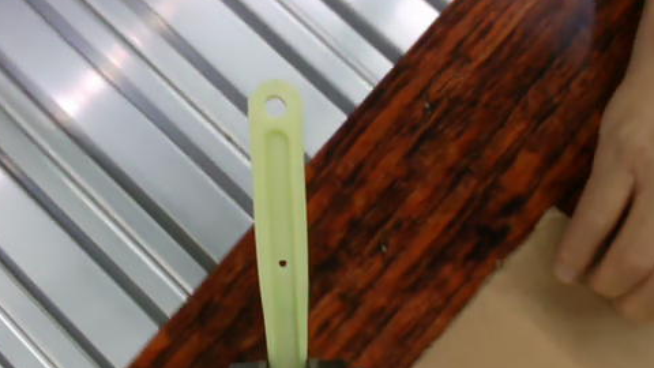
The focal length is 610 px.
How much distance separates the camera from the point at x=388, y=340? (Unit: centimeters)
About 33.1 centimetres.
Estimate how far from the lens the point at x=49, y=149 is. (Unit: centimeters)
About 35.6 centimetres.
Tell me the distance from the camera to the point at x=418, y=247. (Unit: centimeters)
About 33.9 centimetres.
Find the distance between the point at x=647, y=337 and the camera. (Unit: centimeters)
About 32.6 centimetres.
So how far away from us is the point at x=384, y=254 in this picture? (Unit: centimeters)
About 33.9 centimetres.
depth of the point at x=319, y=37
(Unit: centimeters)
About 36.4 centimetres.
